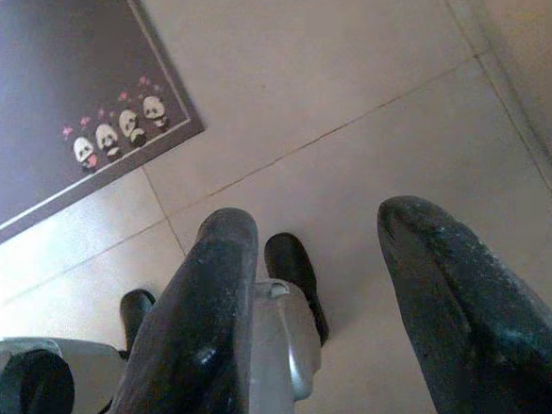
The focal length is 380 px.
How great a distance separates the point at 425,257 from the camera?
7.2 cm

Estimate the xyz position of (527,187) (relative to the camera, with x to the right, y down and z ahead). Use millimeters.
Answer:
(390, -31, 587)

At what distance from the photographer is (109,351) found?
412 mm

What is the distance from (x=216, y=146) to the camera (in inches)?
25.46

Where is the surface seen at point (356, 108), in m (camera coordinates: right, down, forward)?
(0.132, -0.161, 0.621)

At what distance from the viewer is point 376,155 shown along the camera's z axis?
618mm

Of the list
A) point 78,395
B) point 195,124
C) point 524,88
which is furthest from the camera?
point 195,124

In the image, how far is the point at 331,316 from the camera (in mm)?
626

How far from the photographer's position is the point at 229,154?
645 mm

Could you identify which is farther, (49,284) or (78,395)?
(49,284)

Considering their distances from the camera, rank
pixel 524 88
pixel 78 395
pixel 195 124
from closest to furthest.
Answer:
pixel 78 395
pixel 524 88
pixel 195 124

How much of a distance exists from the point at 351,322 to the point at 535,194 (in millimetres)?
347

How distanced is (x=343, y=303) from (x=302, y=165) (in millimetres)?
235

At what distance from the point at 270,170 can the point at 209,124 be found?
13.0cm

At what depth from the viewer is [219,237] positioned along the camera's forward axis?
0.076m

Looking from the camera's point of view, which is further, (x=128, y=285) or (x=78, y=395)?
(x=128, y=285)

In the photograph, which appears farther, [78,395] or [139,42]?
[139,42]

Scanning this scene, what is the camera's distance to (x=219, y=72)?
64.1 centimetres

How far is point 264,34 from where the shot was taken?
631 mm

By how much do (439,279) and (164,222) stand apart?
63.2 cm

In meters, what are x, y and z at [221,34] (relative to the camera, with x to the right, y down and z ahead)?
(-0.092, -0.292, 0.638)

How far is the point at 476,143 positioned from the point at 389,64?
7.34 inches

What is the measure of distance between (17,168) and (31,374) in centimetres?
50.6
